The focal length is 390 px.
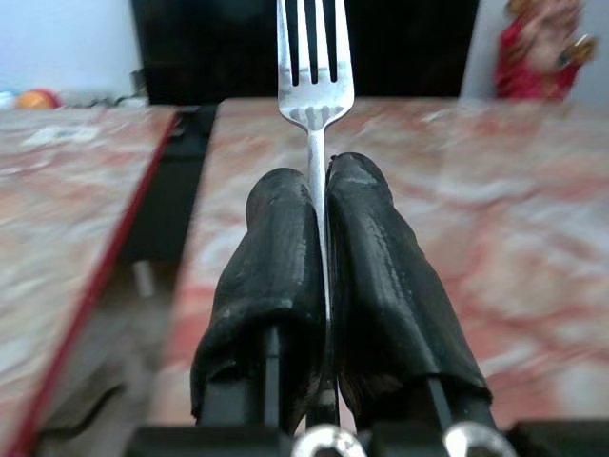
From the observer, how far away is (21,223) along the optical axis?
378 mm

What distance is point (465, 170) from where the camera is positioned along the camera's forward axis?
1.597ft

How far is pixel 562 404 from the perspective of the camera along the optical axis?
0.20 metres

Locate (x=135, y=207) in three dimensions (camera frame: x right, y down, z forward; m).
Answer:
(-0.185, -0.018, 0.431)

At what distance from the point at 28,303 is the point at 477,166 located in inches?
19.65

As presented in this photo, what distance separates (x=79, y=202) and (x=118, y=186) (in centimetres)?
5.1

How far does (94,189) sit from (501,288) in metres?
0.43

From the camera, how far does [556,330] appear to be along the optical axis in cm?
24.7

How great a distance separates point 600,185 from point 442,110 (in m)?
0.41

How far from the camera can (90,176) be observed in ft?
1.58

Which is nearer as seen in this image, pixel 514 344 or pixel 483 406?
pixel 483 406

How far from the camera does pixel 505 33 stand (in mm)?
1278

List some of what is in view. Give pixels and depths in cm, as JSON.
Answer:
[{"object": "fork", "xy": [317, 99], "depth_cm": 11.4}]

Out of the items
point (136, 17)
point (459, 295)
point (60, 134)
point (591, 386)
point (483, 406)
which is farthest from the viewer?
point (136, 17)

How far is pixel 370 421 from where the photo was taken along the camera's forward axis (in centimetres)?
7.7

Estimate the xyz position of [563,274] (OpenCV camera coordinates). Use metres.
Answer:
(0.206, 0.040, 0.299)

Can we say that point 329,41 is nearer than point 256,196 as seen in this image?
No

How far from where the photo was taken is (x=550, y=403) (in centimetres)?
20.1
